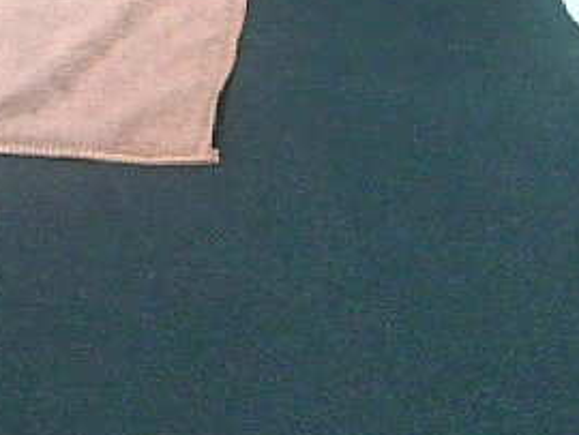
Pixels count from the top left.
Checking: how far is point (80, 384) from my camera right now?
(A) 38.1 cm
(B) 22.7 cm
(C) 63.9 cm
A
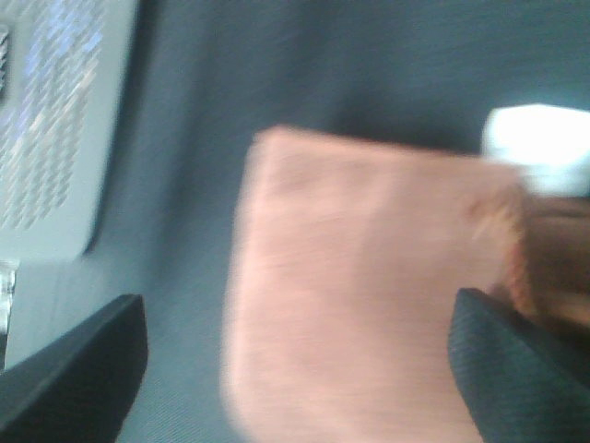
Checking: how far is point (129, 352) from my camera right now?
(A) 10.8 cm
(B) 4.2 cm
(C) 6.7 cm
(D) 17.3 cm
A
